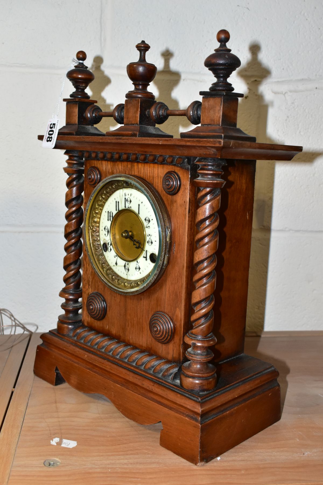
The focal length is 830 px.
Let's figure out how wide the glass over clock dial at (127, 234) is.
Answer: 12.8 centimeters
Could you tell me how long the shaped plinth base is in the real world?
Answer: 25.8 centimeters
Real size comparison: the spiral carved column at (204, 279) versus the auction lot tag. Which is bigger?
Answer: The spiral carved column
